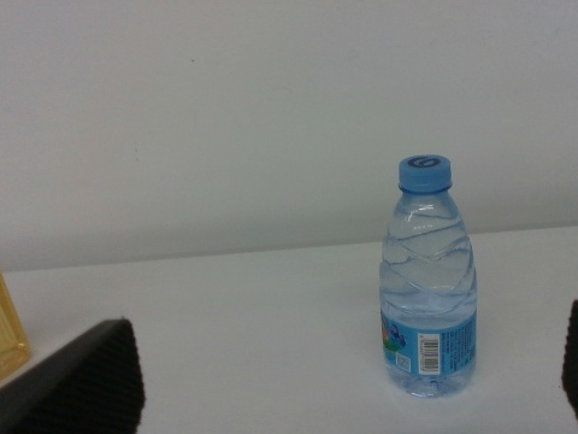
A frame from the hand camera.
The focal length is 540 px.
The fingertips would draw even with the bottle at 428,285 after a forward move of 0.20 m.
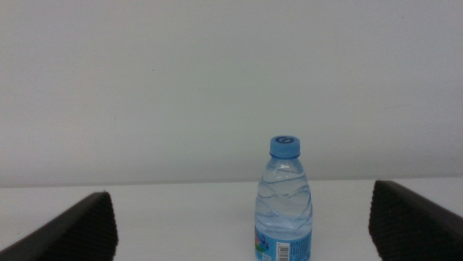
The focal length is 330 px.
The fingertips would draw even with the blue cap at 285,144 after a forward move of 0.20 m.
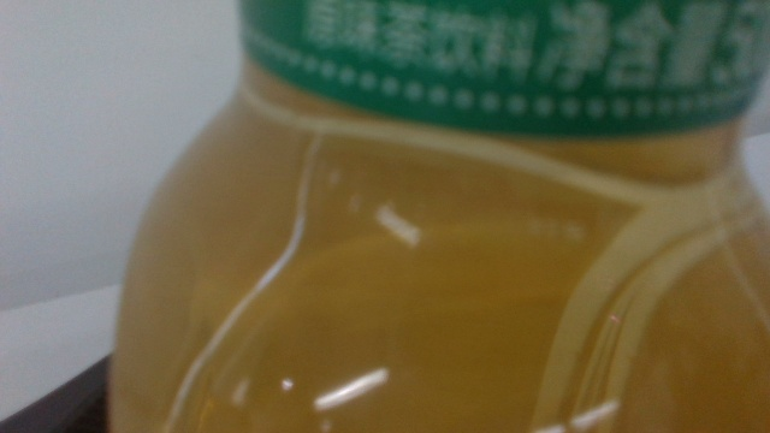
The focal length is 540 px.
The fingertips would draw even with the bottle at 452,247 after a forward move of 0.15 m.
